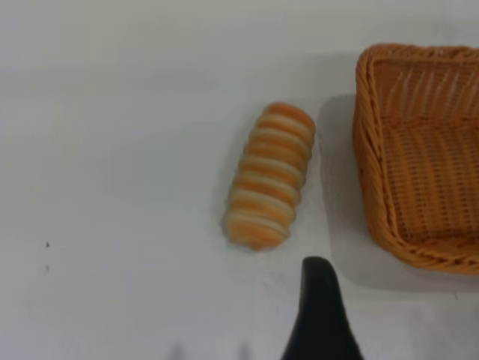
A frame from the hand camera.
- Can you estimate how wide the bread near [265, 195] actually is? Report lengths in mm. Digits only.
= 61
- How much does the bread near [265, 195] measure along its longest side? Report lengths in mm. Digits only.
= 143
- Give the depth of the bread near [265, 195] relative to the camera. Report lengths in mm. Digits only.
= 401
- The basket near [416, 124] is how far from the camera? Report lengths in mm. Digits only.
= 487
